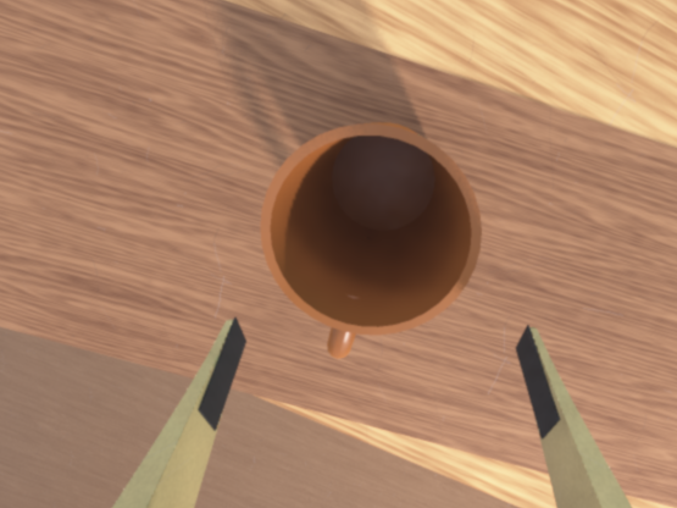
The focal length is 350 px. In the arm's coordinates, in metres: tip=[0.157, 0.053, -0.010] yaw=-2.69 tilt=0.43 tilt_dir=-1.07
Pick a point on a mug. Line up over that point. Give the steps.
Mug: pixel (370, 231)
Going straight down, the gripper lands at: (381, 332)
Gap right in the picture ≈ -0.011 m
Gap up in the picture ≈ 0.003 m
Picture right, in the arm's axes = (cos(yaw), sin(yaw)) = (cos(-2.69), sin(-2.69)) = (-0.900, -0.436)
Picture up, in the arm's axes = (-sin(yaw), cos(yaw)) = (0.436, -0.900)
Move = gap right * picture right + gap up * picture up = -0.011 * (-0.900, -0.436) + 0.003 * (0.436, -0.900) = (0.011, 0.002) m
Goal = tip + move = (0.157, 0.053) + (0.011, 0.002) = (0.168, 0.055) m
Distance to move = sqrt(0.011^2 + 0.002^2) = 0.011 m
Lined up before the move (within 0.02 m)? 0.011 < 0.02, so yes
